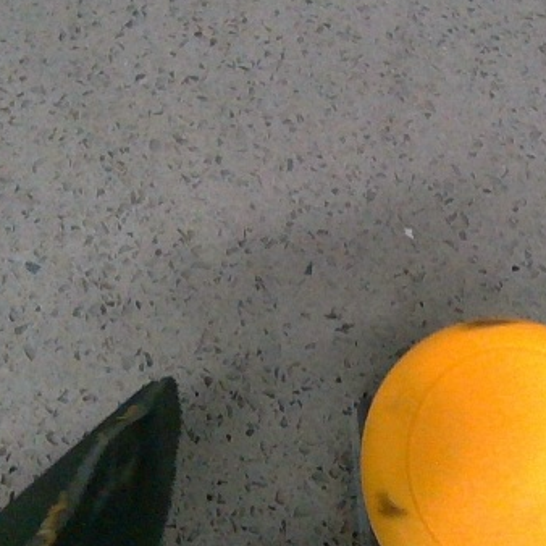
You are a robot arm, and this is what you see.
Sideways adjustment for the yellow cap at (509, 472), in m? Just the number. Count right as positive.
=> 0.011
